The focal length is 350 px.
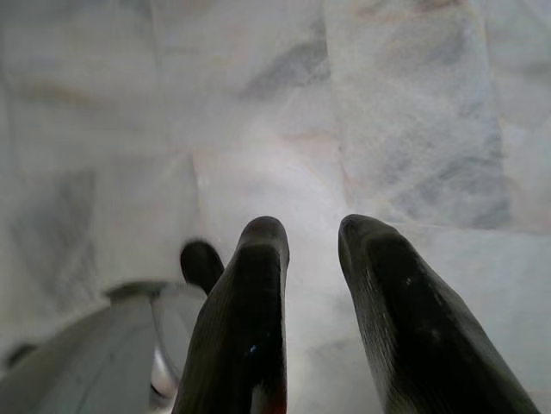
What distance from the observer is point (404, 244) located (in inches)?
2.89

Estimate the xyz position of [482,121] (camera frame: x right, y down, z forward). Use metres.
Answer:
(0.417, -0.164, 0.695)

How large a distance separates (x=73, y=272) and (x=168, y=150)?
0.939 ft

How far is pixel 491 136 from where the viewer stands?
2.278ft

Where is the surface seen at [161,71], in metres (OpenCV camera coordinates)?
(-0.219, -0.254, 0.672)

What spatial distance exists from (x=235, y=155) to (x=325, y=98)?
0.680 feet

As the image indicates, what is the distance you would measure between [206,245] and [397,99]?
469 mm

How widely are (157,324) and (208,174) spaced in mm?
417

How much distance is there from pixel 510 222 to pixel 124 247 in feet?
2.471

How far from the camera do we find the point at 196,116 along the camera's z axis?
26.33 inches

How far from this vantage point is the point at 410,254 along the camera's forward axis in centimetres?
7.1

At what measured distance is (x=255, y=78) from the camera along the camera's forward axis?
2.216 feet

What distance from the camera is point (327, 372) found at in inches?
26.29

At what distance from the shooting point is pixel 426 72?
0.693 m

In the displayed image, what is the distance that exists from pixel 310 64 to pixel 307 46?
0.037 meters

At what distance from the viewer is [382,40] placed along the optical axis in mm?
691

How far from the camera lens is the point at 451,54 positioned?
2.293 feet

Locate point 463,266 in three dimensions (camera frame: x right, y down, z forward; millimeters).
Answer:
(370, 126, 680)
